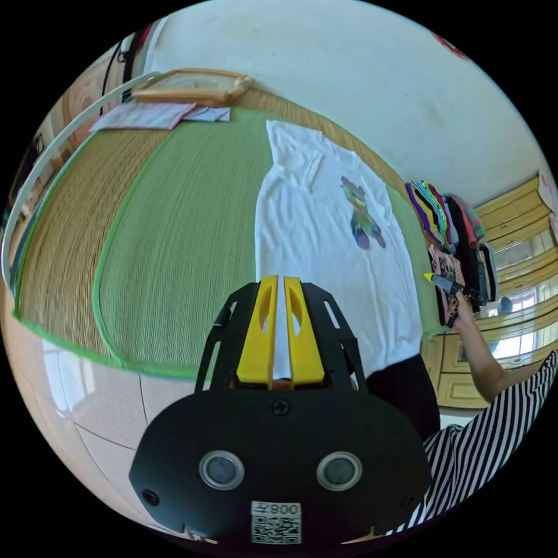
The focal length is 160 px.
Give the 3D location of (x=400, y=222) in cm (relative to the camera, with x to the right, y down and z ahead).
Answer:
(48.2, -24.3, 53.2)

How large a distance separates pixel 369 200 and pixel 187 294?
22.07 inches

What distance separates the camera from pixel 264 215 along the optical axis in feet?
0.876

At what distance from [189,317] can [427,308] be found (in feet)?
2.633

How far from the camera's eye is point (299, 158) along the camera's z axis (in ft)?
1.129

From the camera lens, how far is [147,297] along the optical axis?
171 millimetres

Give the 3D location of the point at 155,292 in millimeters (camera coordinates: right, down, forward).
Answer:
(-165, 12, 177)

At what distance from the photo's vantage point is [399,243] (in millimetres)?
470

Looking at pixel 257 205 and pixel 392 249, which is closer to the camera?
pixel 257 205

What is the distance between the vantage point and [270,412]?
0.045 metres

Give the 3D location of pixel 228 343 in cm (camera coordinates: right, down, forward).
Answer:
(-2.5, 2.9, 7.3)

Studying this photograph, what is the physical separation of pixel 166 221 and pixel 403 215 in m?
0.844

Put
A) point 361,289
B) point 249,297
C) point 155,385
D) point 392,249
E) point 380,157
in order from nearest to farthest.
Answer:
point 249,297
point 155,385
point 361,289
point 392,249
point 380,157

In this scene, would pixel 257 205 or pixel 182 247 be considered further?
pixel 257 205

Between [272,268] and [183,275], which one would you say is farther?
[272,268]

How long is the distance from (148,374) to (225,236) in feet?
0.734

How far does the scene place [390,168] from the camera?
693 mm

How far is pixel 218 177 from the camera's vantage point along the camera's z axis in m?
0.247

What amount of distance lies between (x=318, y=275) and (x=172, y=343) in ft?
0.827

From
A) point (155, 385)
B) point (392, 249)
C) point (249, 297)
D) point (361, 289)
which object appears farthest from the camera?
point (392, 249)

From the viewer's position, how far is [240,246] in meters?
0.241

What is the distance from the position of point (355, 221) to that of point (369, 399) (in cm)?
42.1

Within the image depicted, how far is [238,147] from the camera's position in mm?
279
